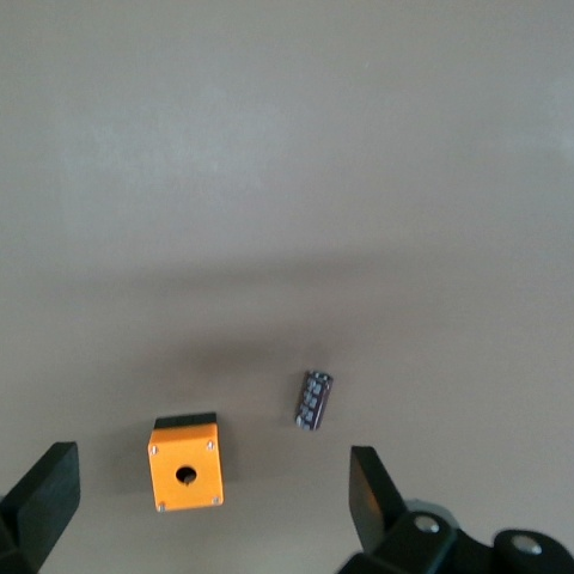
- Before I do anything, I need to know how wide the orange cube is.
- Around 74 millimetres, I'd say.
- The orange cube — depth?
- Roughly 484 millimetres from the viewpoint.
